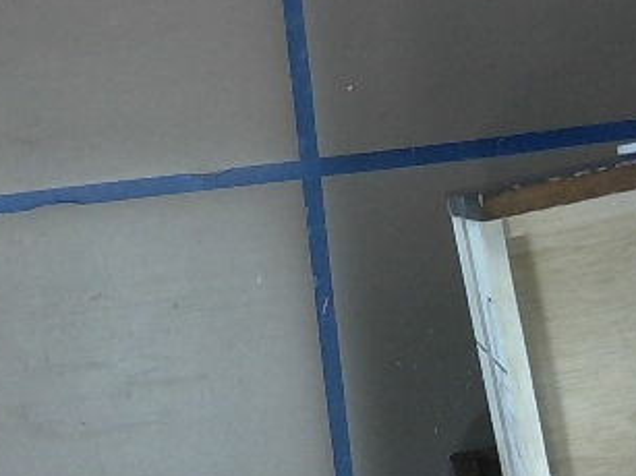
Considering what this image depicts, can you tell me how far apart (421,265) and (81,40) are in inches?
8.17

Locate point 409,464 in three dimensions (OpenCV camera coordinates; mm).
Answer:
(50, 124, 525)

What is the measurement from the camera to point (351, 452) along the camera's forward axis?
52.3 centimetres

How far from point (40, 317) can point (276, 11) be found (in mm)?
201

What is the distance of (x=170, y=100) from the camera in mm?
493

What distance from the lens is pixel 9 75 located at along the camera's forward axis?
489 mm

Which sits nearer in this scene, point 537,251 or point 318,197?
point 537,251

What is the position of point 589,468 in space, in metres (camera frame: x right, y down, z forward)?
(0.111, 0.095, 0.395)

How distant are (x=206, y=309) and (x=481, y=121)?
0.173 m

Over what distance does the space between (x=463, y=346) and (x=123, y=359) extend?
7.13 inches

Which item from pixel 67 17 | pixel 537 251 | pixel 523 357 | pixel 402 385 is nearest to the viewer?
pixel 523 357

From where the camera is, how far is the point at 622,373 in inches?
15.48

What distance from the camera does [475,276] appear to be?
0.374 meters

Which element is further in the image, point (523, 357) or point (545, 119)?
point (545, 119)

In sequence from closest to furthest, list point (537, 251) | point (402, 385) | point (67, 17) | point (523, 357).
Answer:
point (523, 357)
point (537, 251)
point (67, 17)
point (402, 385)

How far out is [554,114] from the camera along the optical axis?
19.62 inches

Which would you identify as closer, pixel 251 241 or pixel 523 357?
pixel 523 357

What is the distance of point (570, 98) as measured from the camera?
0.498m

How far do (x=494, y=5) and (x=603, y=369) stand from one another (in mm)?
198

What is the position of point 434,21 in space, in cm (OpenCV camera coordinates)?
(5.8, -10.9, 49.0)

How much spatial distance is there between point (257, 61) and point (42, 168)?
12.3 centimetres

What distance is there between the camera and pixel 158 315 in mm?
510

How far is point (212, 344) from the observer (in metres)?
0.513
